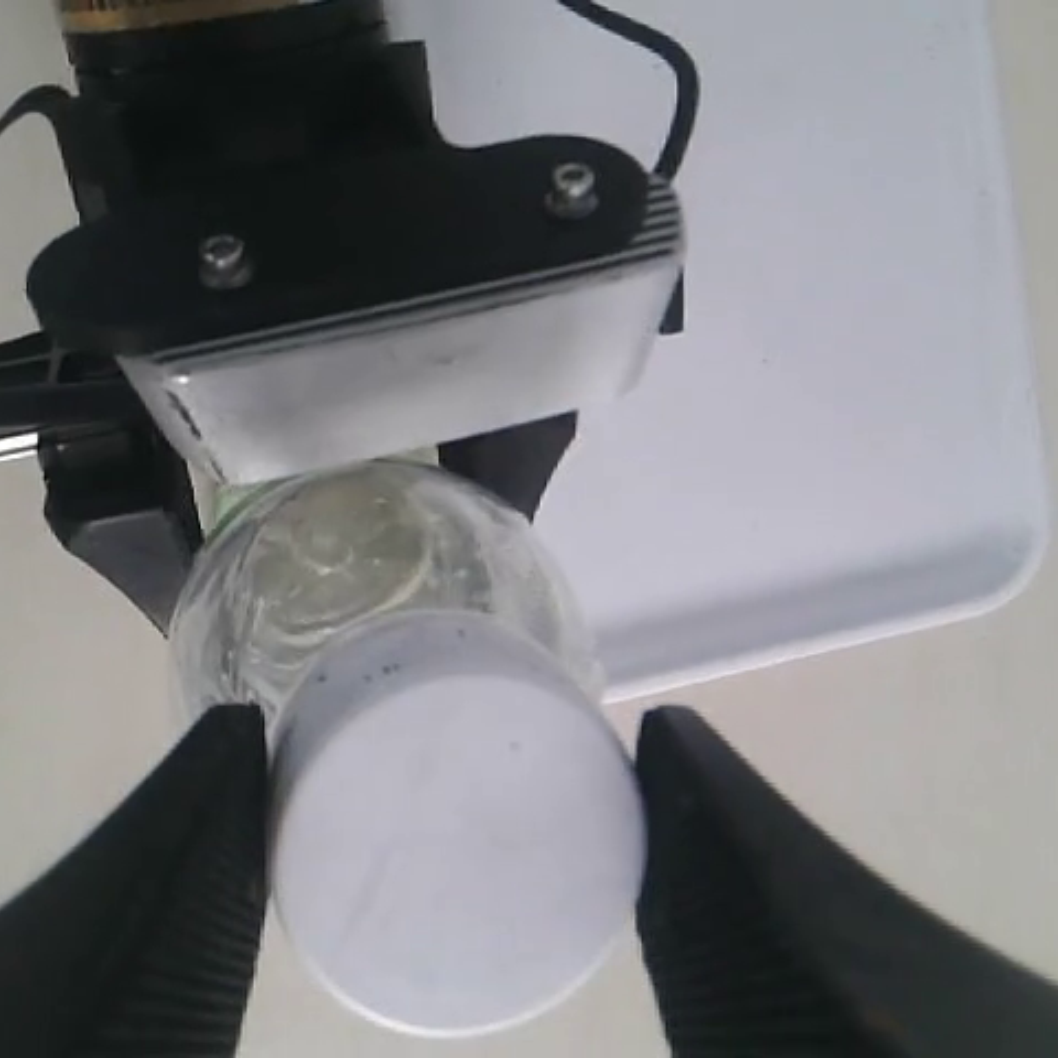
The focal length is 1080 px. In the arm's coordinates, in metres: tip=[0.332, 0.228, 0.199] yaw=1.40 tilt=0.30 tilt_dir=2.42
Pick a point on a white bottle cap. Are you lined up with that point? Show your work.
White bottle cap: at (457, 913)
Going straight down, the gripper lands at: (322, 520)
Error right in the picture ≈ -0.003 m
Error up in the picture ≈ -0.005 m
Picture right, in the arm's axes = (cos(yaw), sin(yaw)) = (cos(1.40), sin(1.40)) = (0.170, 0.985)
Picture up, in the arm's axes = (-sin(yaw), cos(yaw)) = (-0.985, 0.170)
Move = error right × picture right + error up × picture up = -0.003 × (0.170, 0.985) + (-0.005) × (-0.985, 0.170) = (0.004, -0.004) m
New position = tip + move = (0.332, 0.228) + (0.004, -0.004) = (0.336, 0.224) m
Length of the move = √(0.004² + (-0.004)²) = 0.006 m
Lined up (within 0.02 m)? 0.006 < 0.02, so yes
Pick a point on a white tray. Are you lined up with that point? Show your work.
White tray: at (814, 479)
Going straight down, the gripper lands at: (322, 520)
Error right in the picture ≈ 0.165 m
Error up in the picture ≈ 0.014 m
Picture right, in the arm's axes = (cos(yaw), sin(yaw)) = (cos(1.40), sin(1.40)) = (0.170, 0.985)
Picture up, in the arm's axes = (-sin(yaw), cos(yaw)) = (-0.985, 0.170)
Move = error right × picture right + error up × picture up = 0.165 × (0.170, 0.985) + 0.014 × (-0.985, 0.170) = (0.014, 0.165) m
New position = tip + move = (0.332, 0.228) + (0.014, 0.165) = (0.346, 0.393) m
Length of the move = √(0.014² + 0.165²) = 0.166 m
Lined up (within 0.02 m)? 0.166 ≥ 0.02, so no
